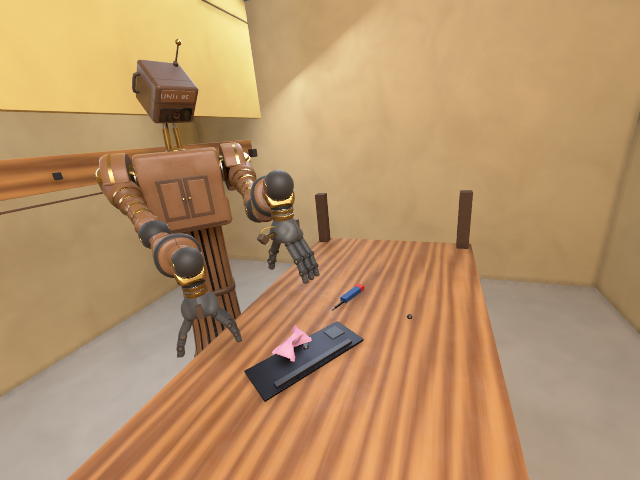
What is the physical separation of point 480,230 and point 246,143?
2.120 m

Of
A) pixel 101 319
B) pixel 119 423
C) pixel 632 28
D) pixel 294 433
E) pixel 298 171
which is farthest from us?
pixel 298 171

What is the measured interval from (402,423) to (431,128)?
2.392 m

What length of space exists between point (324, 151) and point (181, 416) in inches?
100.19

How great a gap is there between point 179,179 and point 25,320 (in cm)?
183.0

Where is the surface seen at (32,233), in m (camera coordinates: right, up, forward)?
(-1.955, 0.044, 2.001)

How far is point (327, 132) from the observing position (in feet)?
9.180

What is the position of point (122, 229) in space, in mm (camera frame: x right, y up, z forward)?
(-1727, 92, 2573)

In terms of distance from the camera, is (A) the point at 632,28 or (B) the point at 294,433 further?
(A) the point at 632,28

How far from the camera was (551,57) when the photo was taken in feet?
6.757

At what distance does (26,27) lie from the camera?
1078 millimetres

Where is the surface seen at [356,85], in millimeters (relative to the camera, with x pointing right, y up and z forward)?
(319, 1349, 2568)

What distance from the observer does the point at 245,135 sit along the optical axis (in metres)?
3.119

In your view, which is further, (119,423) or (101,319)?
(101,319)

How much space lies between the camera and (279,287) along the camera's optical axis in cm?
128.7

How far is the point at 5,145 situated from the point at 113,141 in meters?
0.702

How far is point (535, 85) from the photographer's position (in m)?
2.141

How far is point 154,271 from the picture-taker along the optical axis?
9.462 feet

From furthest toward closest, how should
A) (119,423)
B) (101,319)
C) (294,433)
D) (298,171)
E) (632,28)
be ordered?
(298,171) → (101,319) → (632,28) → (119,423) → (294,433)

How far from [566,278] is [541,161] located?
3.382 ft

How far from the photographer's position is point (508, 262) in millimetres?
2619

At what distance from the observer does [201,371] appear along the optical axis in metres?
0.848

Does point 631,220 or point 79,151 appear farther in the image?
point 79,151
